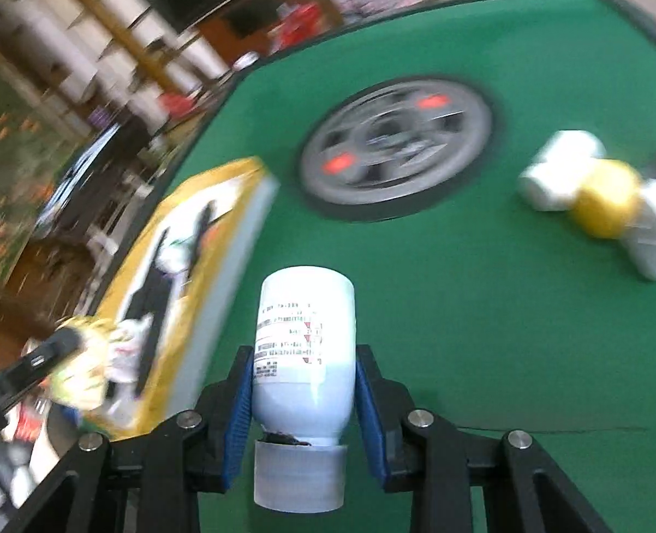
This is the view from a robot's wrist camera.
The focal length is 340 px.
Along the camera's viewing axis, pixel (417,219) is 0.248 m out.
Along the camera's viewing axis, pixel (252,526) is 0.170 m out.
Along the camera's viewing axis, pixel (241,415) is 0.083 m out.
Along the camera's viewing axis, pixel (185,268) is 0.345 m out.
